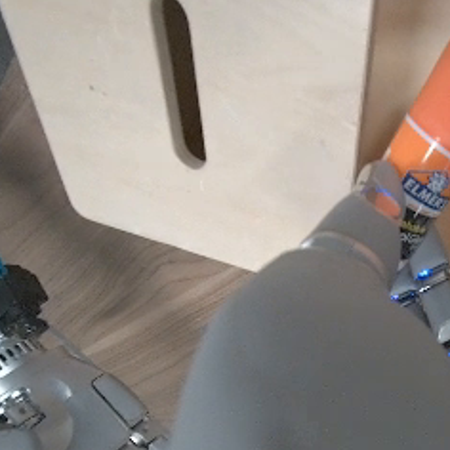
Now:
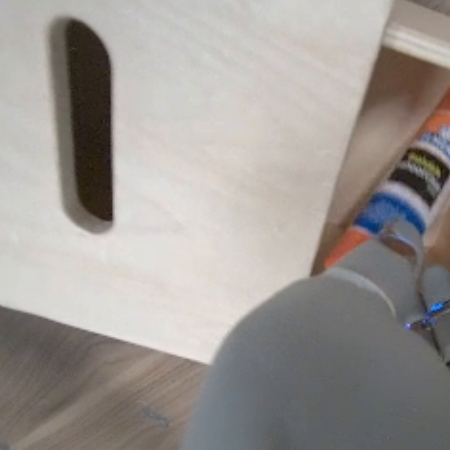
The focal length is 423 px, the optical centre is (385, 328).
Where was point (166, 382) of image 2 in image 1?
[225, 303]
